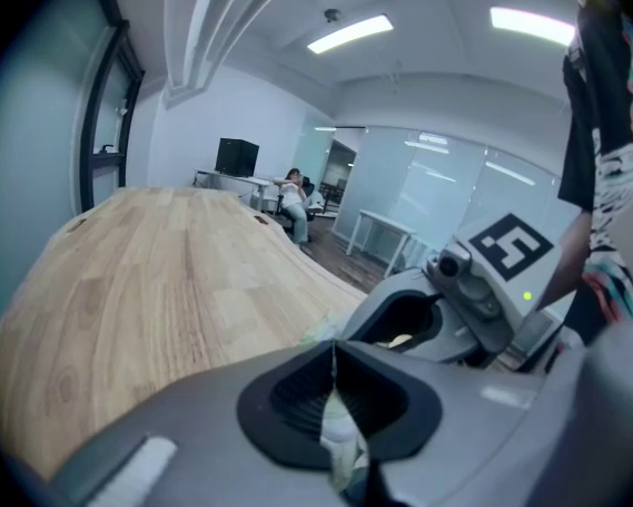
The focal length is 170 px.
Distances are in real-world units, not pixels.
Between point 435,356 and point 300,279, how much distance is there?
1.023 feet

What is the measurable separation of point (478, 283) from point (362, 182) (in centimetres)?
357.2

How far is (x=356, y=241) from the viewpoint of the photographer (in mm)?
3409

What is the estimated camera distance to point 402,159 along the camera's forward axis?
2.593 meters

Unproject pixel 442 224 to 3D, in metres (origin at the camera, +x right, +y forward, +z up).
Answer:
(1.988, 2.246, 0.482)

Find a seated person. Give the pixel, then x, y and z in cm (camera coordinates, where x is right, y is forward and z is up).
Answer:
(295, 193), at (-33.7, 256.3, 94.4)

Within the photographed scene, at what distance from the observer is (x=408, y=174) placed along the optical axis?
8.367 feet

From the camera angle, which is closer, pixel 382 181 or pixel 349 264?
pixel 349 264

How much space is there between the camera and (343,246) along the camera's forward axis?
3211 millimetres

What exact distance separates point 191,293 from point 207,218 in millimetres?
417

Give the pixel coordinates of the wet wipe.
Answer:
(338, 440)

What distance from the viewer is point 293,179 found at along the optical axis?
8.427 ft

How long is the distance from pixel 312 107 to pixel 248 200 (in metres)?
2.478

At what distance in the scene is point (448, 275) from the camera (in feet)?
0.380

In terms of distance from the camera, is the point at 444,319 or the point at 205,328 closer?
the point at 444,319

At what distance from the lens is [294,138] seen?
10.586ft

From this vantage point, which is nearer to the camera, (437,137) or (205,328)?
(205,328)

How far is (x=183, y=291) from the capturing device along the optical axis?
241 mm

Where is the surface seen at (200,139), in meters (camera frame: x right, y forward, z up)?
(-1.928, 2.207, 1.872)
